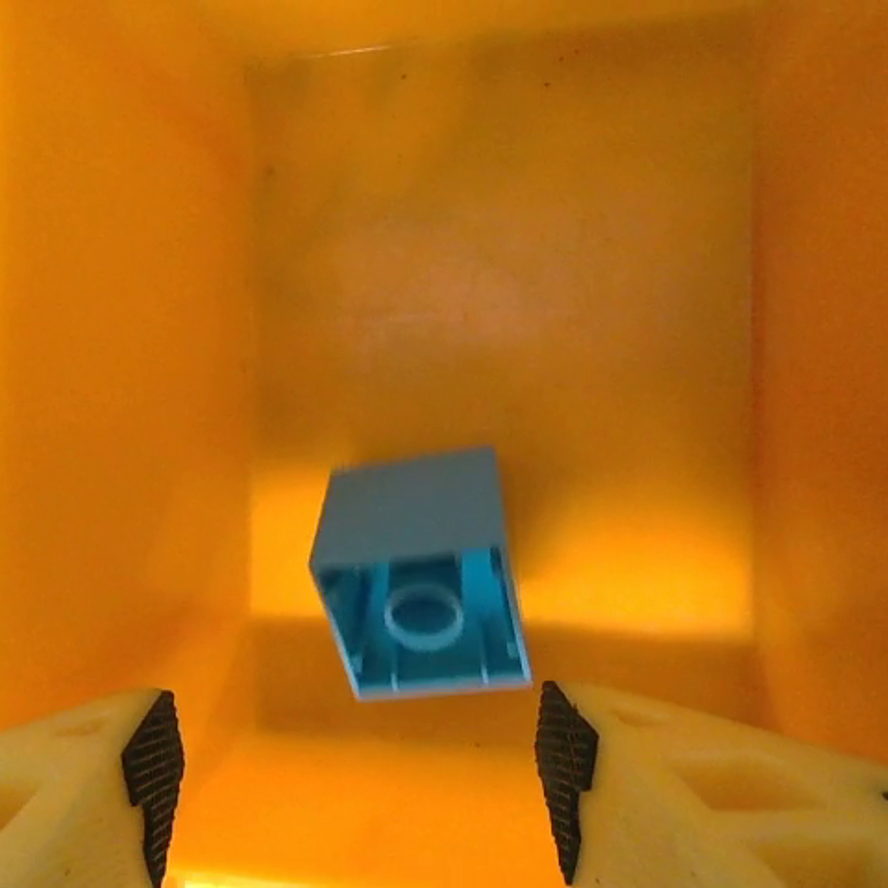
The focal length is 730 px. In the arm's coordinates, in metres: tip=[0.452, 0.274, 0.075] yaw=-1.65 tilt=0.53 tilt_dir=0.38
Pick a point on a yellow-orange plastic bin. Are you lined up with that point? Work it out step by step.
Yellow-orange plastic bin: pixel (84, 370)
Where the gripper would land: (399, 661)
Gap right in the image ≈ -0.035 m
Gap up in the image ≈ 0.045 m
Image right, in the arm's axes = (cos(yaw), sin(yaw)) = (cos(-1.65), sin(-1.65)) = (-0.079, -0.997)
Image up, in the arm's axes = (-sin(yaw), cos(yaw)) = (0.997, -0.079)
Move = gap right × image right + gap up × image up = -0.035 × (-0.079, -0.997) + 0.045 × (0.997, -0.079) = (0.048, 0.031) m
New position = tip + move = (0.452, 0.274) + (0.048, 0.031) = (0.500, 0.305) m
Distance to move = √(0.048² + 0.031²) = 0.057 m
Lined up (within 0.02 m)? 0.057 ≥ 0.02, so no
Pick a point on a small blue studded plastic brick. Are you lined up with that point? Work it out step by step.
Small blue studded plastic brick: pixel (419, 576)
Where the gripper would land: (399, 661)
Gap right in the image ≈ 0.004 m
Gap up in the image ≈ 0.014 m
Image right, in the arm's axes = (cos(yaw), sin(yaw)) = (cos(-1.65), sin(-1.65)) = (-0.079, -0.997)
Image up, in the arm's axes = (-sin(yaw), cos(yaw)) = (0.997, -0.079)
Move = gap right × image right + gap up × image up = 0.004 × (-0.079, -0.997) + 0.014 × (0.997, -0.079) = (0.014, -0.005) m
New position = tip + move = (0.452, 0.274) + (0.014, -0.005) = (0.466, 0.269) m
Distance to move = √(0.014² + (-0.005)²) = 0.015 m
Lined up (within 0.02 m)? 0.015 < 0.02, so yes
